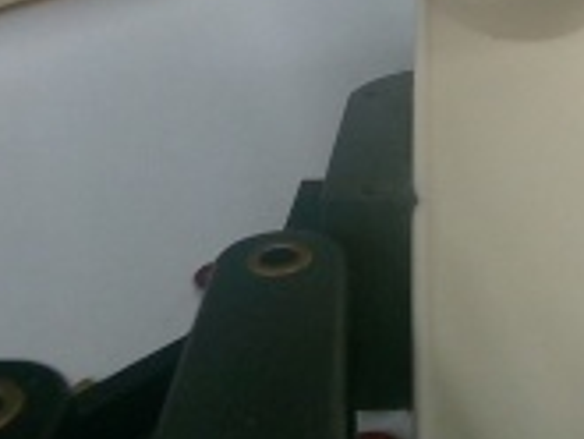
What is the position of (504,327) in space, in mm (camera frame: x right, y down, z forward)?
(20, 10, 71)

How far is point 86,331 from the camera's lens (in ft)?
0.533

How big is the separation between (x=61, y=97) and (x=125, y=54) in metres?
0.018

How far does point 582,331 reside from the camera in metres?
0.069

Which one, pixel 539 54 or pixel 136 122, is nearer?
pixel 539 54

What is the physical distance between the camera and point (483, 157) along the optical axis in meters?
0.082

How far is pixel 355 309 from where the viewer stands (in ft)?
0.253

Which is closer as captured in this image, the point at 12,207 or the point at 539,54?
the point at 539,54

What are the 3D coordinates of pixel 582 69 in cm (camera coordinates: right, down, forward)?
(3.4, -1.8, 8.5)

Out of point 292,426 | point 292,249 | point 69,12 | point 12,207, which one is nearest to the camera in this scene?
point 292,426

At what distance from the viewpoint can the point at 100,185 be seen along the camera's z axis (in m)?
0.180

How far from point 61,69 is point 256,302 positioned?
0.145m

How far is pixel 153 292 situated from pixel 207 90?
0.173 ft

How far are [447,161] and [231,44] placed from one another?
125mm

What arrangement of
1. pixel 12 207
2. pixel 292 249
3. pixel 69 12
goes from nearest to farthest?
1. pixel 292 249
2. pixel 12 207
3. pixel 69 12

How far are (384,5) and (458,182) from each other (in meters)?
0.130

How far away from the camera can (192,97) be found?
0.190 m

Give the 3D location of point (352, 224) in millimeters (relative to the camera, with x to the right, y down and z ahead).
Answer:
(6, 1, 82)

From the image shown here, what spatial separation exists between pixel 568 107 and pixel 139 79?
0.434 ft

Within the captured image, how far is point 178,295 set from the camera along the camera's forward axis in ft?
0.539

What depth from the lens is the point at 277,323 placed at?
2.67 inches

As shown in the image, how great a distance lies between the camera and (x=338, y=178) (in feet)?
0.280
